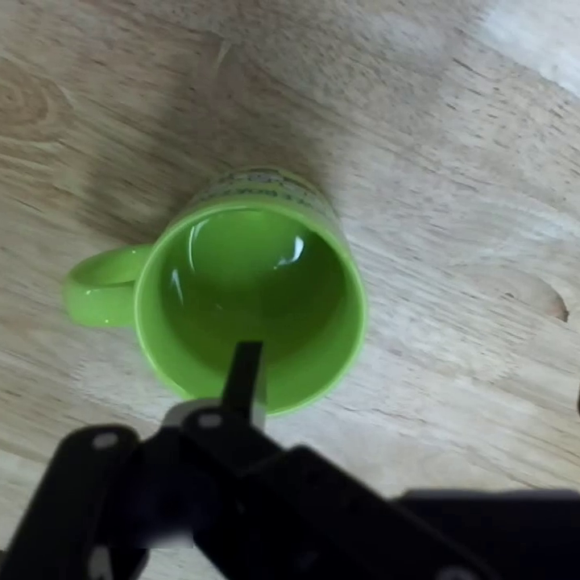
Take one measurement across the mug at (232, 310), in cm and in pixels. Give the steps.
Actual size ≈ 8.4 cm
Endpoints: (149, 362), (345, 241)
Size in the image = √((345 − 149)² + (362 − 241)²) = 230 px
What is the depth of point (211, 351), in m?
0.260
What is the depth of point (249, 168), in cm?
27.8
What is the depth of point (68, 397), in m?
0.329
